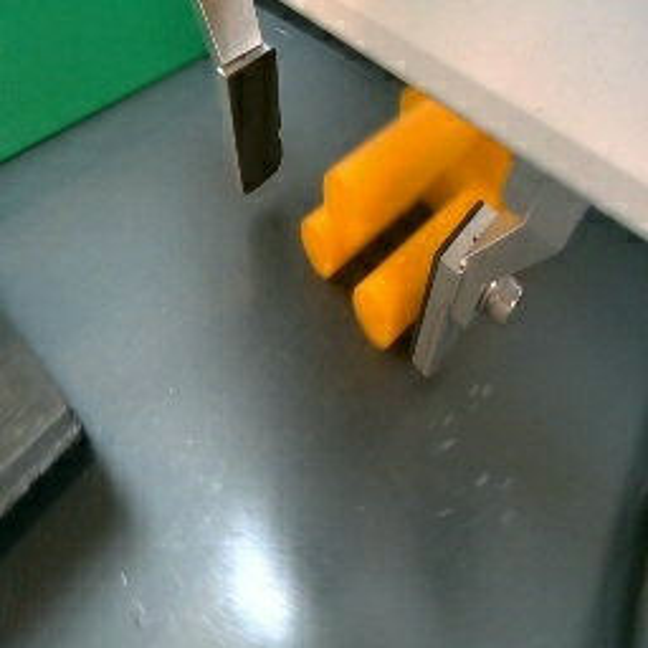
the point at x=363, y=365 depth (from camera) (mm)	140
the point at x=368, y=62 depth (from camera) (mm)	241
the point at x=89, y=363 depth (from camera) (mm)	137
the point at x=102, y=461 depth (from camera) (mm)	121
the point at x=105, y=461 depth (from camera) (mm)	121
